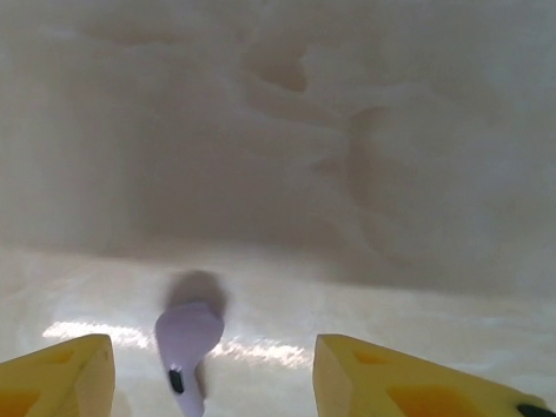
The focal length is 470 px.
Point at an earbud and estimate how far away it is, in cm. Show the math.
Location: (189, 330)
Opposite edges: (173, 393), (195, 302)
Size in pixels = √((195 - 173)² + (393 - 302)²) = 94 px
Real size ≈ 2.1 cm
Distance from the camera = focal length · real size / size in pixels = 470 · 2.1 / 94 = 10.5 cm
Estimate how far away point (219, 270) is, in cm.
11.2
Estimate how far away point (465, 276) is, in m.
0.106
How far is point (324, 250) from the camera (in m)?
0.108
